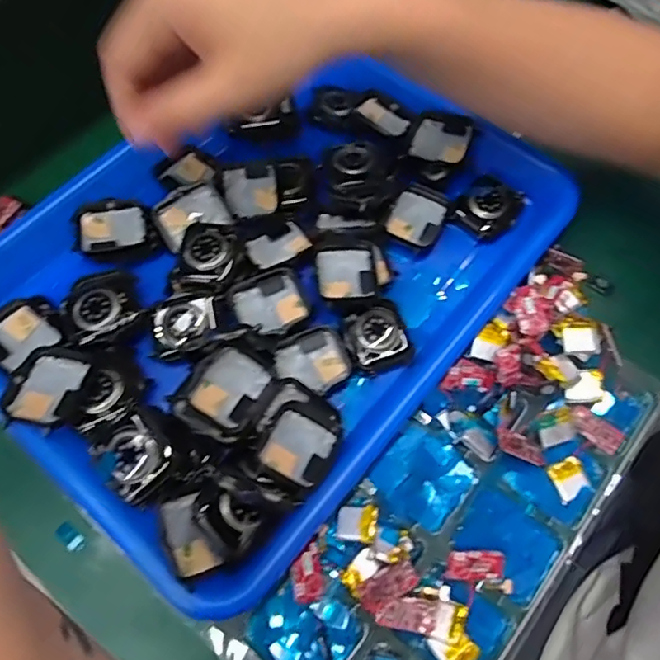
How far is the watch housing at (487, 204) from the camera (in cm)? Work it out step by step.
Endpoints: (505, 184), (471, 232)
True size ≈ 3.8 cm
Size in pixels = √((505 - 471)² + (232 - 184)²) = 59 px
Focal length ≈ 540 px
Distance from the camera = focal length × true size / size in pixels = 540 × 3.8 / 59 = 34.8 cm
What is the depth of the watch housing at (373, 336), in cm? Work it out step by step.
Endpoints: (363, 307), (391, 368)
True size ≈ 3.9 cm
Size in pixels = √((391 - 363)² + (368 - 307)²) = 67 px
Distance from the camera = focal length × true size / size in pixels = 540 × 3.9 / 67 = 31.4 cm
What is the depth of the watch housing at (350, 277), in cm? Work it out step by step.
Endpoints: (316, 274), (377, 275)
True size ≈ 3.6 cm
Size in pixels = √((377 - 316)² + (275 - 274)²) = 61 px
Distance from the camera = focal length × true size / size in pixels = 540 × 3.6 / 61 = 31.9 cm
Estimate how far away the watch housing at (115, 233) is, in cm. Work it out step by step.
Endpoints: (76, 234), (156, 234)
True size ≈ 4.9 cm
Size in pixels = 156 - 76 = 80 px
Distance from the camera = focal length × true size / size in pixels = 540 × 4.9 / 80 = 33.1 cm
